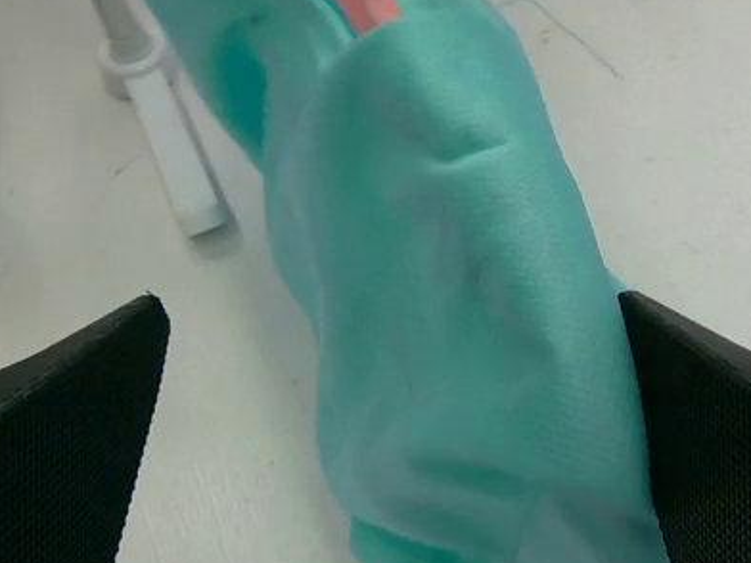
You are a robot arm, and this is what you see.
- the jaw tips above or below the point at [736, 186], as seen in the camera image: below
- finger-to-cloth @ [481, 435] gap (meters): 0.033
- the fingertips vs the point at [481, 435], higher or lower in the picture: higher
